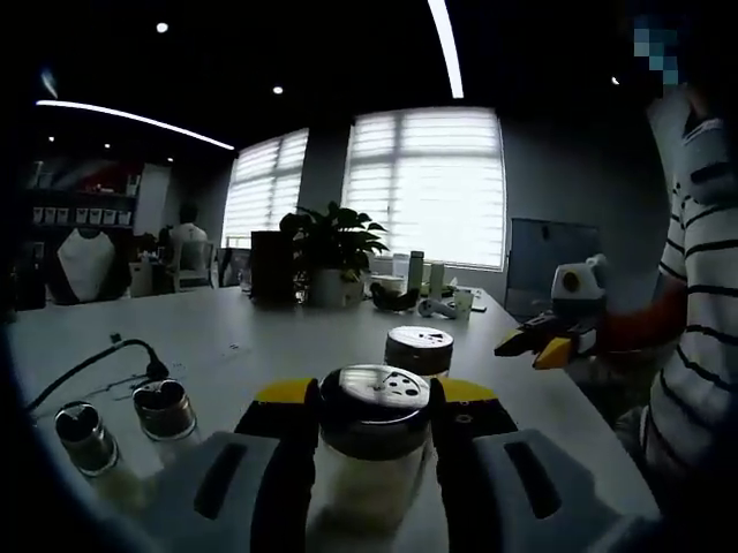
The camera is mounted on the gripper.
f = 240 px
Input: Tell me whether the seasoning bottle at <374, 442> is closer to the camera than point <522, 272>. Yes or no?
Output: Yes.
